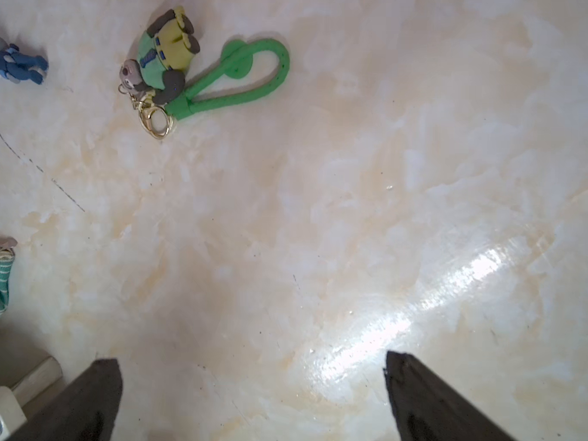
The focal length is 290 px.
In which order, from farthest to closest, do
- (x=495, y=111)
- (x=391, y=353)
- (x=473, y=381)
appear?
(x=473, y=381) > (x=495, y=111) > (x=391, y=353)

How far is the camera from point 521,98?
181mm

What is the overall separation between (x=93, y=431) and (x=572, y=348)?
0.263 m

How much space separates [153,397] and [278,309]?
0.169m

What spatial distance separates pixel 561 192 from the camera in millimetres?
189

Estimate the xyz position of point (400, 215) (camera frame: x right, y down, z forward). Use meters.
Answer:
(0.068, -0.003, 0.204)

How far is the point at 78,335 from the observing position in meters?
0.275

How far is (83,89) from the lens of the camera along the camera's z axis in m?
0.215

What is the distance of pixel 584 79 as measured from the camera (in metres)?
0.176

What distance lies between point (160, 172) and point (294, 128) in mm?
112

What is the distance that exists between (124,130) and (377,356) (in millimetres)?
258

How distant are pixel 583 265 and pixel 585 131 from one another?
72 mm

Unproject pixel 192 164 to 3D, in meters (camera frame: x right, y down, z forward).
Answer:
(-0.080, -0.041, 0.216)

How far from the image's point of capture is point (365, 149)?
0.198 m

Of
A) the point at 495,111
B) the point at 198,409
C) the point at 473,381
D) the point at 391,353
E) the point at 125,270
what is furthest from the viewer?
the point at 198,409

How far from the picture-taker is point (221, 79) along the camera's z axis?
19.8 centimetres

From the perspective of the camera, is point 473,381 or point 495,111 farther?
point 473,381

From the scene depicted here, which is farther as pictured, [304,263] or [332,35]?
[304,263]

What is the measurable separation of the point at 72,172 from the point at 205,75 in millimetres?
154

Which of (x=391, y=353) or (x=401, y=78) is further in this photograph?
(x=401, y=78)

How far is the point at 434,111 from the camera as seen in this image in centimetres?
18.8

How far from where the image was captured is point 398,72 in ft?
0.608

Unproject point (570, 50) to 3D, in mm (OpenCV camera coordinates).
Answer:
(142, -83, 174)
